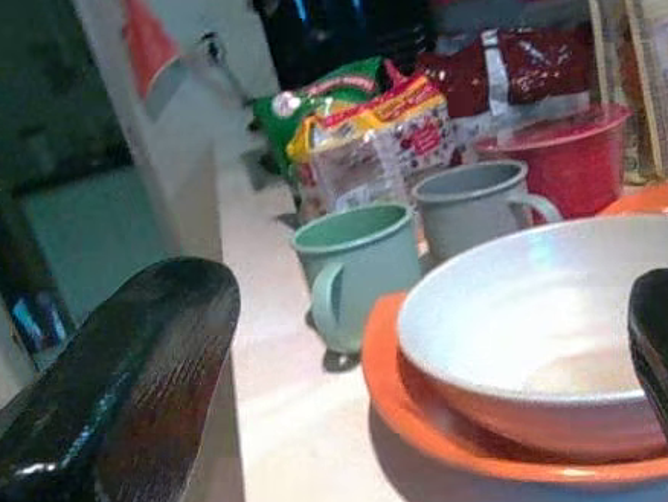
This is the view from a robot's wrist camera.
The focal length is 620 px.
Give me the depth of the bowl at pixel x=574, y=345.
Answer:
around 30.4 centimetres
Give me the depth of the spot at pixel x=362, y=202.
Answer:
around 54.5 centimetres
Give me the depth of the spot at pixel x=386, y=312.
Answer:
around 31.2 centimetres
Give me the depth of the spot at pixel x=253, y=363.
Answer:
around 43.5 centimetres
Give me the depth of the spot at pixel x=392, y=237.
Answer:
around 38.0 centimetres
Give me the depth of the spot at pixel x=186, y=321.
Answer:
around 8.2 centimetres
